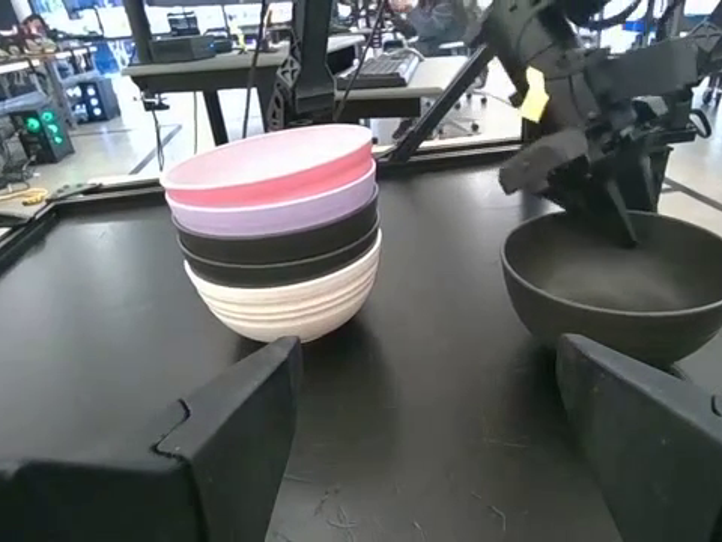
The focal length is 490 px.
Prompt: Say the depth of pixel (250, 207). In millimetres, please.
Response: 287 mm.

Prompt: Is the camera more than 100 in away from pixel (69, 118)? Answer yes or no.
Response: Yes.

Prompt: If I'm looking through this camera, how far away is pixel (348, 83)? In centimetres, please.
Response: 109.7 cm.

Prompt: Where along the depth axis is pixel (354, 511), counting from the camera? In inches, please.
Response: 9.9 in.

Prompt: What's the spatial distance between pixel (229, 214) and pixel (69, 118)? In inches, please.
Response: 231.4 in.

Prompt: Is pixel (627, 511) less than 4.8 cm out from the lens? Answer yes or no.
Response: No.

